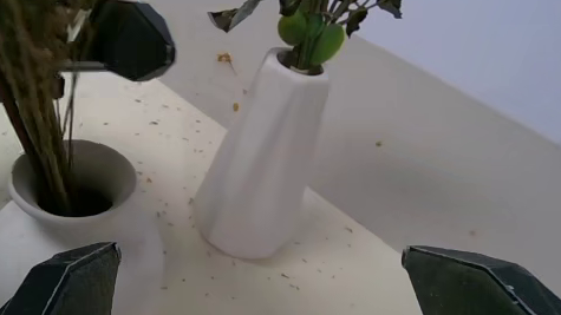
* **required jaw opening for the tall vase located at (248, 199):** 59 mm
